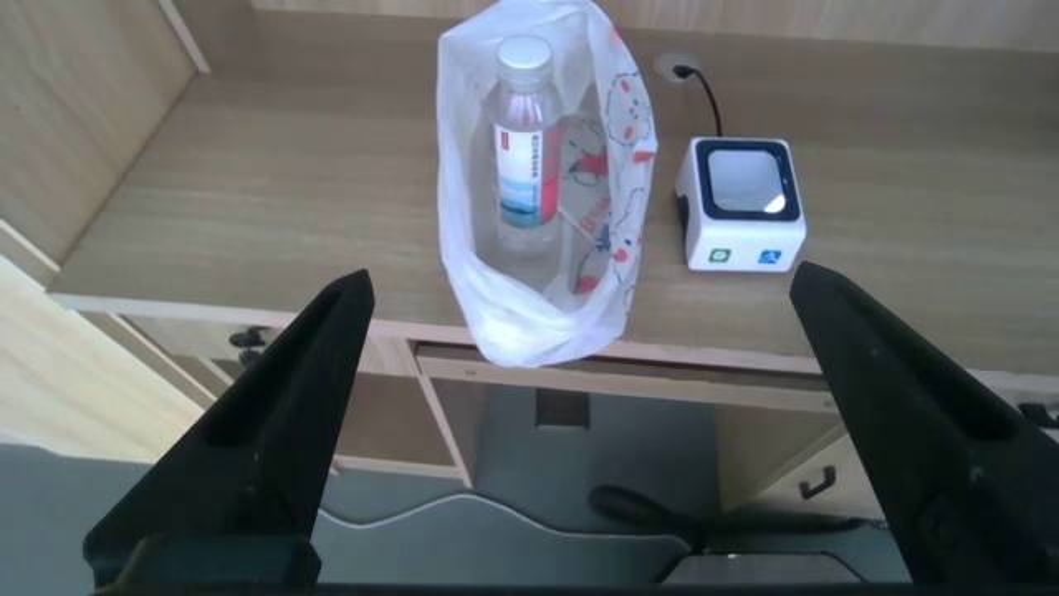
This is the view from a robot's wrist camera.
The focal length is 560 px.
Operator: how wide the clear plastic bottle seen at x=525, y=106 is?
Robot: approximately 4.8 centimeters
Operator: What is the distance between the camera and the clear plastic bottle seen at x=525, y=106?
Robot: approximately 37.4 centimeters
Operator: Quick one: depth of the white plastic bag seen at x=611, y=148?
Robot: approximately 52.8 centimeters
